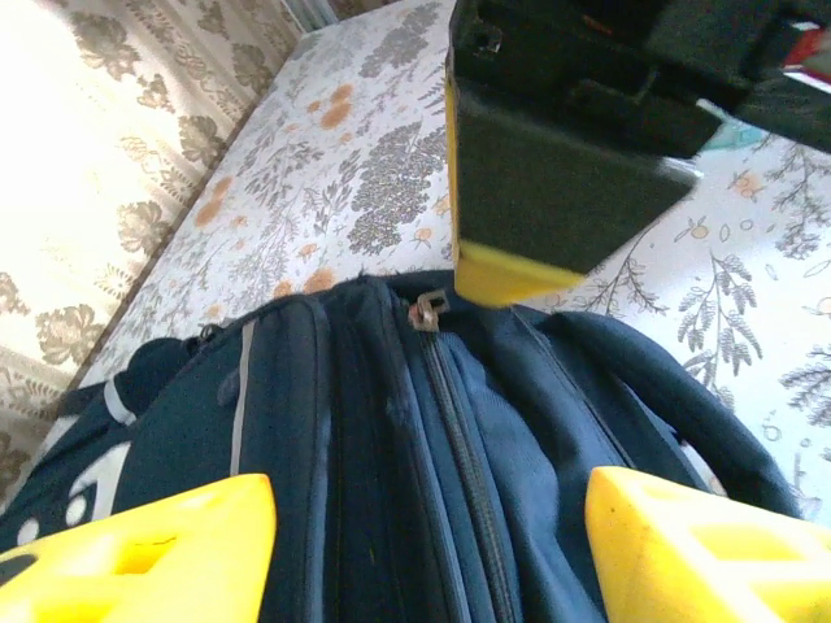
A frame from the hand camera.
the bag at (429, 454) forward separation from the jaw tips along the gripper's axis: 4.2 cm
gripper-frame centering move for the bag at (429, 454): right by 0.1 cm and down by 2.7 cm
